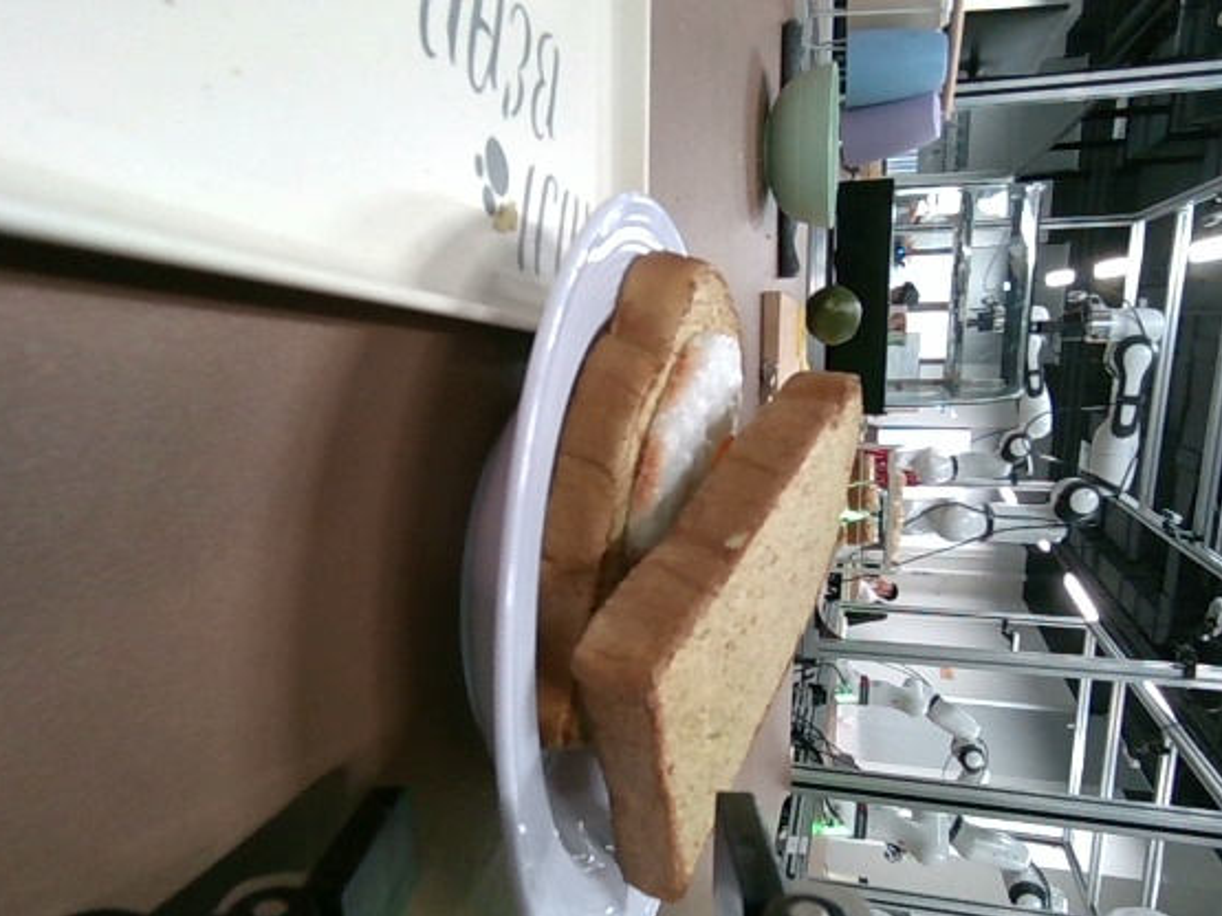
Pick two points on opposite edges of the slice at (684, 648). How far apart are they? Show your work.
Real size: about 13.3 cm
Endpoints: (612, 808), (811, 372)
Apparent size = sqrt((811 - 612)^2 + (808 - 372)^2) = 479 px
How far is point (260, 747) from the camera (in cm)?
14.0
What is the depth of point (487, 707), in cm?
18.7
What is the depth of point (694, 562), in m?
0.195
